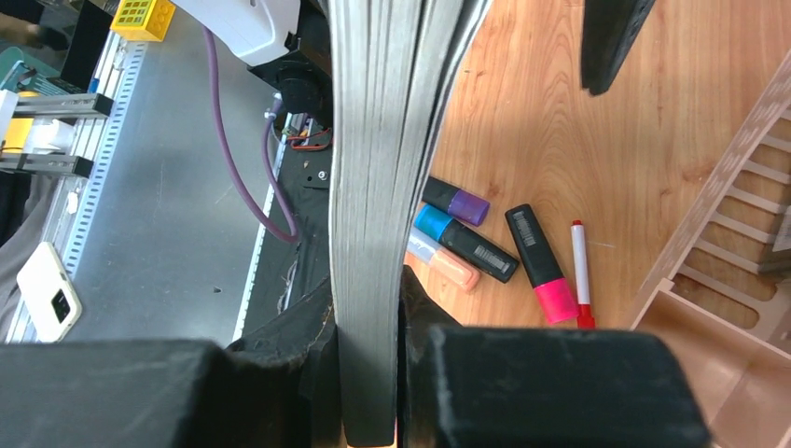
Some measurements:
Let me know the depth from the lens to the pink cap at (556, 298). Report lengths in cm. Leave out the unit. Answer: 32.7
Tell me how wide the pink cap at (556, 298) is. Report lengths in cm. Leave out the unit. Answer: 2.5
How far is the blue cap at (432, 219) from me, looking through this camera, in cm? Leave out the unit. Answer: 38.7
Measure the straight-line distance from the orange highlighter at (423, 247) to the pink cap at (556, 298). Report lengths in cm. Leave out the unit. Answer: 12.5
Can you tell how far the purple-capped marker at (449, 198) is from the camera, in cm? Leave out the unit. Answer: 38.5
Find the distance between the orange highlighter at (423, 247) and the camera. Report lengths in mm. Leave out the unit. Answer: 384
